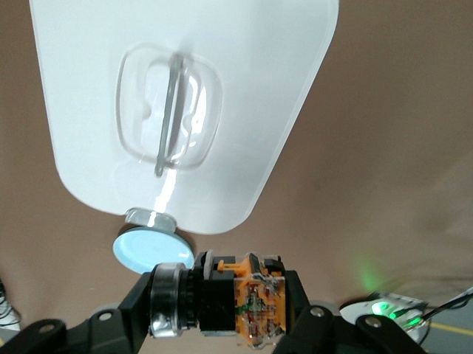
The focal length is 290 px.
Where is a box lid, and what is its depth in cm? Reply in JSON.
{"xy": [244, 88], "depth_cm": 26.3}
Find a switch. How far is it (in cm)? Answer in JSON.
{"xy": [222, 299], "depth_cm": 13.0}
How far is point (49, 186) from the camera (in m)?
0.562
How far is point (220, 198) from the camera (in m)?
0.347
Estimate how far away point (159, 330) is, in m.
0.130
